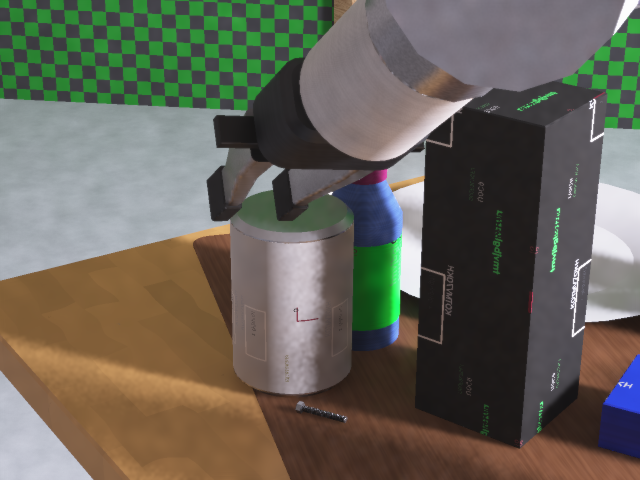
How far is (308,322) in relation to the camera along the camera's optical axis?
80.6 centimetres

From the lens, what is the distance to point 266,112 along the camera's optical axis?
0.60 metres

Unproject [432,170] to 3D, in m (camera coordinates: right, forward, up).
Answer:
(0.062, 0.753, 0.038)

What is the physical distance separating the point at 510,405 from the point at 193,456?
182 millimetres

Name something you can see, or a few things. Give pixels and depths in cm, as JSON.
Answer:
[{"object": "can", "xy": [292, 296], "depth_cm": 79.8}, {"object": "bolt", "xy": [319, 412], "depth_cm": 80.8}]

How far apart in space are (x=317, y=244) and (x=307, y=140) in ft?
0.68

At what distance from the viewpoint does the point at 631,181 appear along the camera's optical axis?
322.3 centimetres

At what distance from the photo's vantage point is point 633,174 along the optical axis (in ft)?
10.70

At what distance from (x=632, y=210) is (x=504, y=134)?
0.38m

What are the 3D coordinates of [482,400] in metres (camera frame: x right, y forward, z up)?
(0.093, 0.786, -0.092)

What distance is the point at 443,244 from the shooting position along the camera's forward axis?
0.77 metres

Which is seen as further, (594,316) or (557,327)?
(594,316)

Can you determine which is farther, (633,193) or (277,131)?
(633,193)

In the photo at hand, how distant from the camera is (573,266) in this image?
30.46 inches

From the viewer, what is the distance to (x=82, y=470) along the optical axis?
2.13 meters

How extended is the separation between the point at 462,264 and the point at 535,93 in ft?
0.34

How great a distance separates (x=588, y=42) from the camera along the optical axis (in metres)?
0.44

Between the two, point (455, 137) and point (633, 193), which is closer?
point (455, 137)
